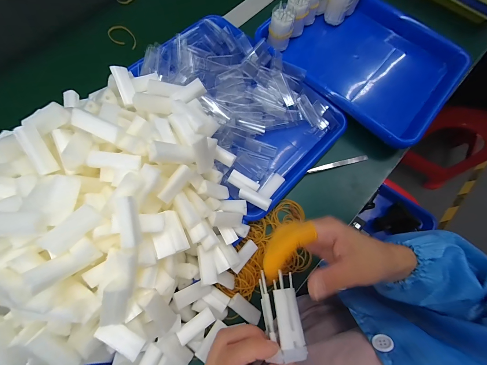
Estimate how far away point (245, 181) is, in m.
0.332
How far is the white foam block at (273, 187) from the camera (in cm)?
35.5
